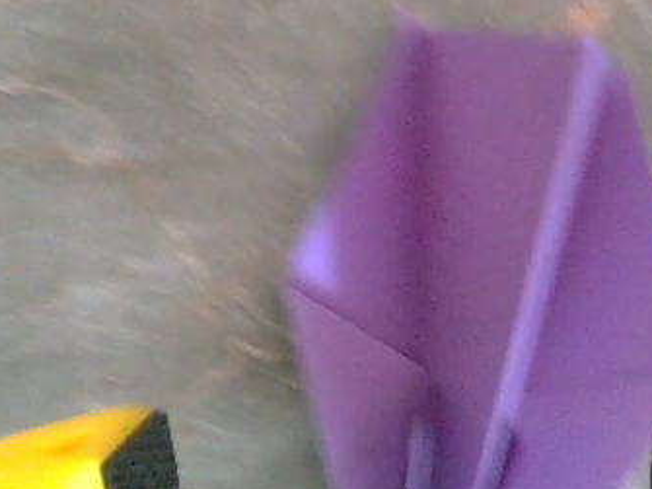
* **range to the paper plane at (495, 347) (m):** 0.199
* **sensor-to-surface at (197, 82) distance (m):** 0.223
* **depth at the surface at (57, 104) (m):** 0.217
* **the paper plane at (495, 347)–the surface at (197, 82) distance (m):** 0.112
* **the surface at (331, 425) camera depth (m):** 0.205
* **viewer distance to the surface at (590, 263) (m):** 0.226
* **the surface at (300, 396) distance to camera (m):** 0.211
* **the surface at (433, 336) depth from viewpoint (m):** 0.210
